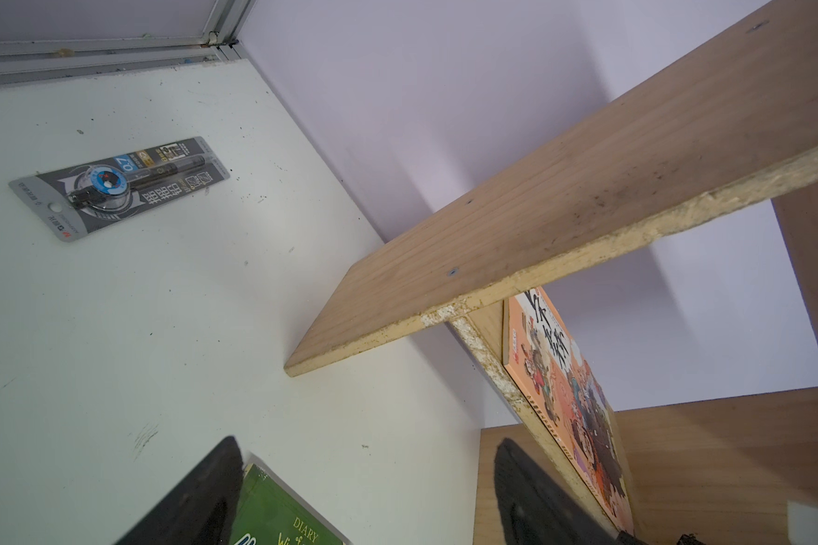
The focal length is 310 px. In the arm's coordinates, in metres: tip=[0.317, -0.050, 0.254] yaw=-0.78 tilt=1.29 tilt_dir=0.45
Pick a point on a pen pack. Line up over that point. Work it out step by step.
Pen pack: at (120, 186)
Where the gripper would land: (114, 498)
Error right in the image ~ -0.094 m
Error up in the image ~ 0.213 m
Image right, in the arm's axes = (cos(yaw), sin(yaw)) = (cos(-0.78), sin(-0.78)) = (0.711, -0.703)
Image up, in the arm's axes = (-sin(yaw), cos(yaw)) = (0.703, 0.711)
Move = error right * image right + error up * image up = -0.094 * (0.711, -0.703) + 0.213 * (0.703, 0.711) = (0.083, 0.218) m
New position = tip + move = (0.317, -0.050) + (0.083, 0.218) = (0.400, 0.168) m
Distance to move = sqrt(0.083**2 + 0.218**2) = 0.233 m
Lined up already (within 0.02 m)? 0.233 >= 0.02, so no
